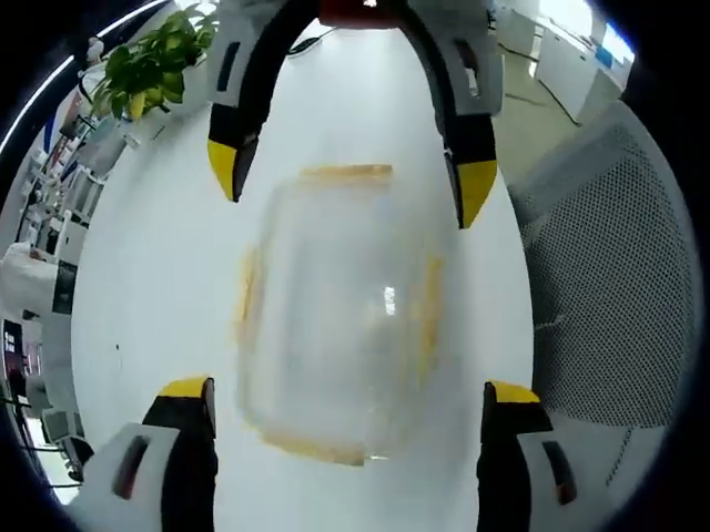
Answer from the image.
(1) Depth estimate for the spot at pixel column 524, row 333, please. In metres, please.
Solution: 0.163m
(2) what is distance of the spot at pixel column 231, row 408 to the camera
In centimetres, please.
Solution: 19.3cm
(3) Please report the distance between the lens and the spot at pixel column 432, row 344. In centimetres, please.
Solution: 17.8cm
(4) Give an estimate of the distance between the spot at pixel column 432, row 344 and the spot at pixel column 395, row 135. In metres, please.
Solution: 0.229m
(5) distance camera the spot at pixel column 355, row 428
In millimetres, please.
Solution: 170mm
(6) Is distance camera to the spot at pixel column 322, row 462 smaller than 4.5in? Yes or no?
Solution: no
